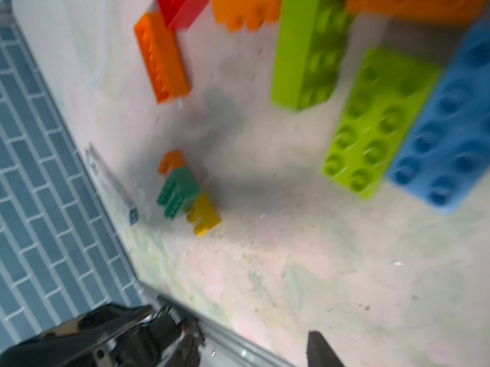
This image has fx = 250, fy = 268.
From the camera's point of view, is the green brick @ x=396, y=80 or the orange brick @ x=156, y=38 farther away?
I'd go with the orange brick.
will need to grip the green brick @ x=396, y=80, how wide is it
Maybe 3.0 centimeters.
If you stretched a string from the green brick @ x=396, y=80 straight to the orange brick @ x=156, y=38, how long would it be?
Best guess: 19.5 centimeters.
